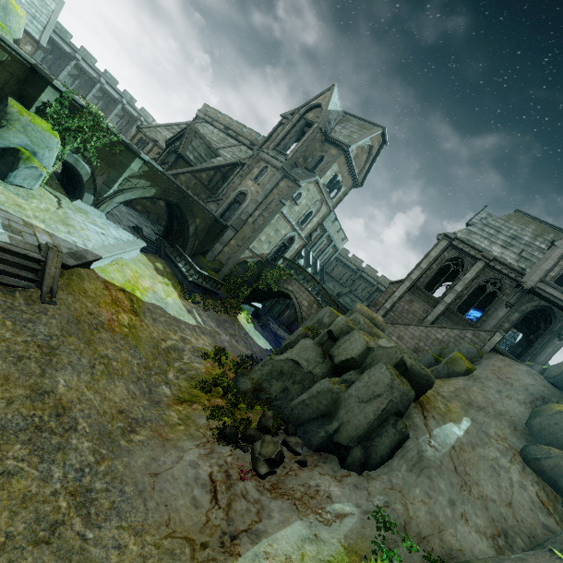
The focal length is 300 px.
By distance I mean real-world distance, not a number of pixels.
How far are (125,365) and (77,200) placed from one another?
494 inches

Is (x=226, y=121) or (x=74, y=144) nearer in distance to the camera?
(x=74, y=144)

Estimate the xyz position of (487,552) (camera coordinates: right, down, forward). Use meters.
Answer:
(6.14, 8.05, 8.74)

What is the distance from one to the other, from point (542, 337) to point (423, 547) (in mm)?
21049

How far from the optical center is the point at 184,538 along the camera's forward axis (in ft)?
22.2

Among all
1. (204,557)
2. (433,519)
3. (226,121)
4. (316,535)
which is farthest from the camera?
(226,121)

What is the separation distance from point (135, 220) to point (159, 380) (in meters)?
18.4

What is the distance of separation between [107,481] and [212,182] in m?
30.6

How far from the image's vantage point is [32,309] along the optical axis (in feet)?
30.7

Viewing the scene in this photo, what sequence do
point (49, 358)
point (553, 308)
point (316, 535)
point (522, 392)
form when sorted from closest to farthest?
point (316, 535), point (49, 358), point (522, 392), point (553, 308)

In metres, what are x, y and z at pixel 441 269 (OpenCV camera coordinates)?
(16.71, -1.23, 30.91)

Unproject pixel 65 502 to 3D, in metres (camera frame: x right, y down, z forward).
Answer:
(-4.52, 4.61, 6.11)

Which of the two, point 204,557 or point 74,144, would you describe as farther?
point 74,144

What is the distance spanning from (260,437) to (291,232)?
73.9 feet

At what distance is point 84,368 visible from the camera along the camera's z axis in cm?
914

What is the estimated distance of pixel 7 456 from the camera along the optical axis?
588 centimetres

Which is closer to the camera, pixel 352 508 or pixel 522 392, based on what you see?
pixel 352 508

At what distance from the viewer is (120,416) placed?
909cm

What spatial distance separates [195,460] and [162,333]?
25.9 feet

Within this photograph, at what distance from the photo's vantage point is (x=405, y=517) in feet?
29.1

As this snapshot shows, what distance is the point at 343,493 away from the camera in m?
9.19

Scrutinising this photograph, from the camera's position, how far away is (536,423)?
14.2 meters

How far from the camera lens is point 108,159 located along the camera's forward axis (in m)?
18.1
